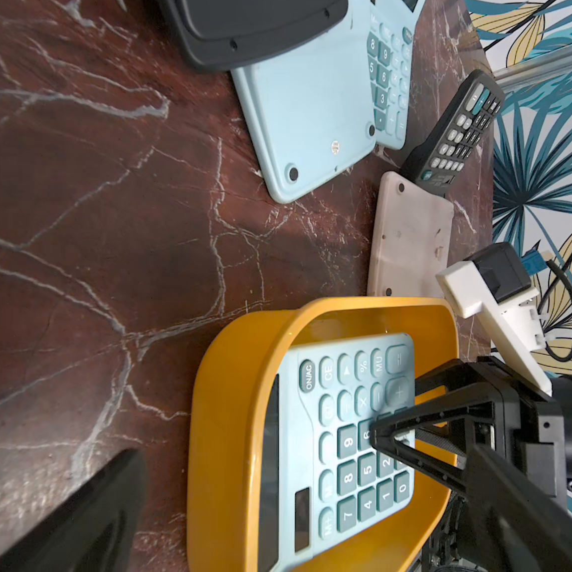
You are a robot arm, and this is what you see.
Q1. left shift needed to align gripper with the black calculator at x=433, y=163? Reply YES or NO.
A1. NO.

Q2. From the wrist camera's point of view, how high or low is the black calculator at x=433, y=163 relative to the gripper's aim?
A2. 0.024 metres up.

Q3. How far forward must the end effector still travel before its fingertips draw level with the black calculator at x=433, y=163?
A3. 0.297 metres.

